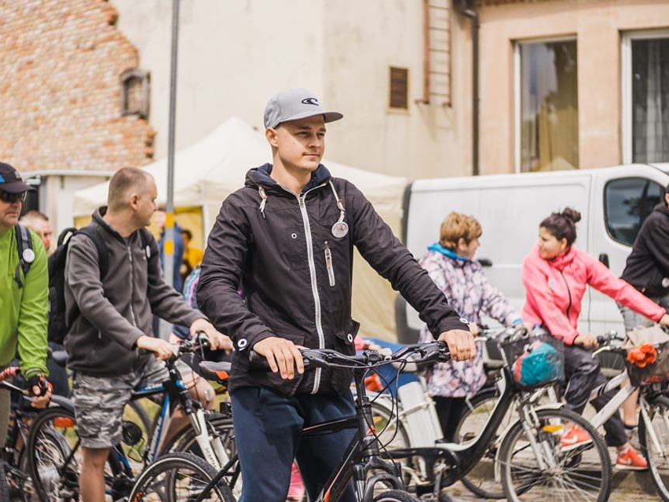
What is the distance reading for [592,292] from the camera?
10.5m

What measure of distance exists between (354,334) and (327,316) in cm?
18

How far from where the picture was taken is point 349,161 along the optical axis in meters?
16.8

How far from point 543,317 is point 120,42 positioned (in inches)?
545

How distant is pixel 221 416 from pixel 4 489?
3.49 feet

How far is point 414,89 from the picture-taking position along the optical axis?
57.5 ft

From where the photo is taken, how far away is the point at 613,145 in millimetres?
16290

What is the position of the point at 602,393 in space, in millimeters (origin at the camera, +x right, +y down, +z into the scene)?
(1519, 809, 6625)

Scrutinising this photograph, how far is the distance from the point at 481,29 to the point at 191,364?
13.1 metres

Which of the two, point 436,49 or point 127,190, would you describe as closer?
point 127,190

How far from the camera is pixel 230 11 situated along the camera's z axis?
1756cm

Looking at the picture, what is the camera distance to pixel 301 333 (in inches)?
143

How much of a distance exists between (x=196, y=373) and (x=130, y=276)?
0.57 meters

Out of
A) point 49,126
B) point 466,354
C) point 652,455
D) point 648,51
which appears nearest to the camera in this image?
point 466,354

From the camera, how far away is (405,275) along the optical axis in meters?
3.67

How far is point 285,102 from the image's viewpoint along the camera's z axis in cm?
369

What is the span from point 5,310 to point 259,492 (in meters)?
2.23

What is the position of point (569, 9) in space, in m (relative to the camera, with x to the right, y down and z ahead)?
(3.33, -3.43, 16.58)

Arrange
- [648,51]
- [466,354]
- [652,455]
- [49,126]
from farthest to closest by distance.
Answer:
[49,126] > [648,51] > [652,455] > [466,354]

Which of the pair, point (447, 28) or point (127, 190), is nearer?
point (127, 190)

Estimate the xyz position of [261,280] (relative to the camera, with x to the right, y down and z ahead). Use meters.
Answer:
(-0.23, 0.09, 3.70)

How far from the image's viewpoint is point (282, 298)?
12.0ft

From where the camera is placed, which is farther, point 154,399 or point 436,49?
point 436,49
